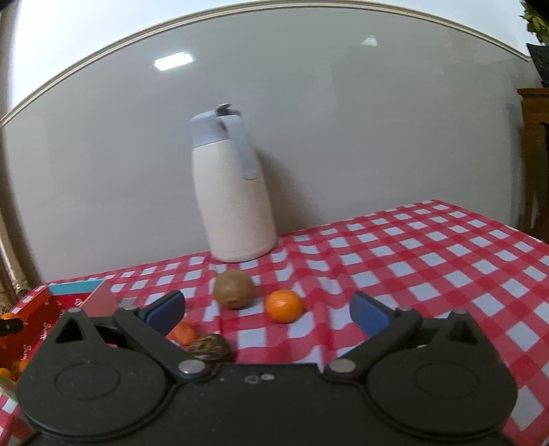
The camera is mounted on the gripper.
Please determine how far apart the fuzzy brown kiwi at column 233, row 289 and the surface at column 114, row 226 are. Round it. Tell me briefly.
Looks like 0.41m.
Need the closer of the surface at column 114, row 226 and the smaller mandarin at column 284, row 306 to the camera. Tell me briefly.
The smaller mandarin at column 284, row 306 is nearer.
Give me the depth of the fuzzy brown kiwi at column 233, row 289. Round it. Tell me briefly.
About 0.29m from the camera.
